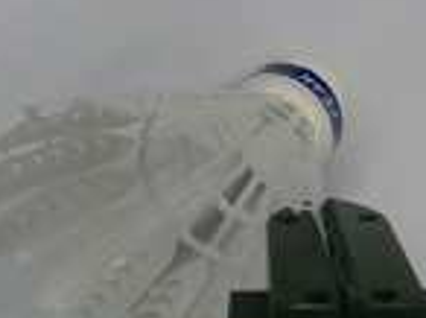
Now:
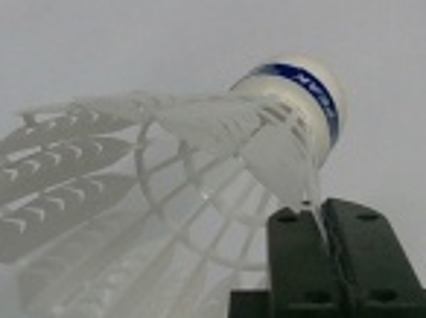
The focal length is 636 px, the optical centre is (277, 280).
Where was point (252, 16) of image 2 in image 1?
[218, 74]
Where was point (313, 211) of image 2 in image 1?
on the gripper
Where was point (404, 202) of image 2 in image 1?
out of view
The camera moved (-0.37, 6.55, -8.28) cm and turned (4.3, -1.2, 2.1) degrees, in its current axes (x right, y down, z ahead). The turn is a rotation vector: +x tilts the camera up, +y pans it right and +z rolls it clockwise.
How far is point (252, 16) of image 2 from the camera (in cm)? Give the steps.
Match in image 1: (218, 74)
Lens distortion: small
Without the rotation = (218, 74) rotated by (-4.3, 1.2, -2.1) degrees = (226, 128)
Parallax in y = 128 − 16 = 112 px
Pixels from centre = 128 − 280 = -152 px
Depth = (focal length × move down − pixels from centre × move ahead) / parallax = (636 × 6.55 − (-152) × (-8.28)) / 112 = (4165.8 − 1258.56) / 112 = 2907.24 / 112 = 26.0 cm
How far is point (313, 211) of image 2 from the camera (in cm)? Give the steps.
Match in image 1: it moves with the camera, so can't triangulate
Depth by eye ≈ 13.0 cm
